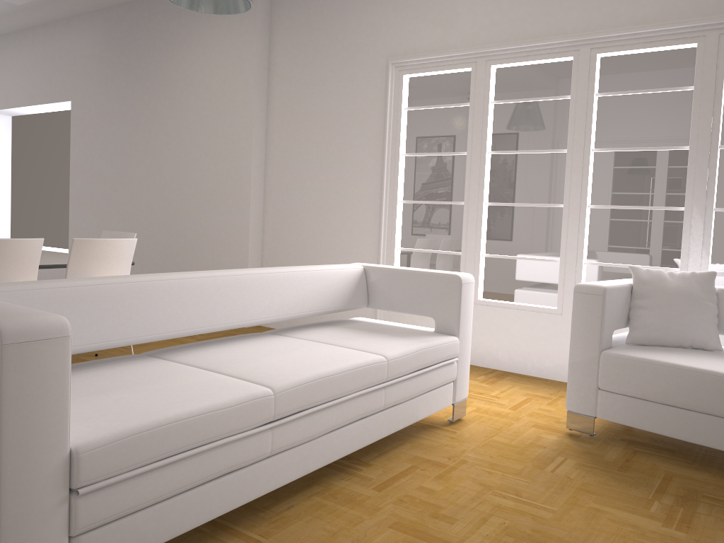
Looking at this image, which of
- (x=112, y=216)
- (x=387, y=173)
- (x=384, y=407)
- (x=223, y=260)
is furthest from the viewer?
(x=112, y=216)

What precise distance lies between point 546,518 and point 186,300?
5.60 feet

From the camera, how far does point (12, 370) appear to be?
149 centimetres

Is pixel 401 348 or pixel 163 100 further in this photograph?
pixel 163 100

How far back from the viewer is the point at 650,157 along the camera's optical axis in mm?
4298

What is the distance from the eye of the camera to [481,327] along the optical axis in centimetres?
499

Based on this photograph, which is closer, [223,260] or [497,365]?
[497,365]

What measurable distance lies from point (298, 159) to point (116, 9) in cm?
326

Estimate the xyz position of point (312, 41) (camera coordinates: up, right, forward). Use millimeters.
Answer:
(2043, -463, 5901)

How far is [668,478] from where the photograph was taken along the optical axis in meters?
2.90

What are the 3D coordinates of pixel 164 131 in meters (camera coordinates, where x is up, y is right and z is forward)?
(1.39, -2.17, 6.89)

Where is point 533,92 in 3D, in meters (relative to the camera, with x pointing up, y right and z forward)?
(1.25, 1.30, 4.75)

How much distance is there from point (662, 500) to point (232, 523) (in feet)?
5.84

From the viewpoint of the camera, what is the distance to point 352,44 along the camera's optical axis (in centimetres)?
564

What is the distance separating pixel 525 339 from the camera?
15.7 ft

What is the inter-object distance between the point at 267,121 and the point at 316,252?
144 cm

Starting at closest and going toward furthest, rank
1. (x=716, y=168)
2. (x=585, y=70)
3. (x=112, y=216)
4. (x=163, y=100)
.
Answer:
(x=716, y=168), (x=585, y=70), (x=163, y=100), (x=112, y=216)

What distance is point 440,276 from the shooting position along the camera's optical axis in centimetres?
353

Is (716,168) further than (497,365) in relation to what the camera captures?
No

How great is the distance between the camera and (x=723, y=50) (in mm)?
3997

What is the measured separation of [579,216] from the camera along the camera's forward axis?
454cm

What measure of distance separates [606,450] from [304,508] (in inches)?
66.2

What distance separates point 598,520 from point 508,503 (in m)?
0.35
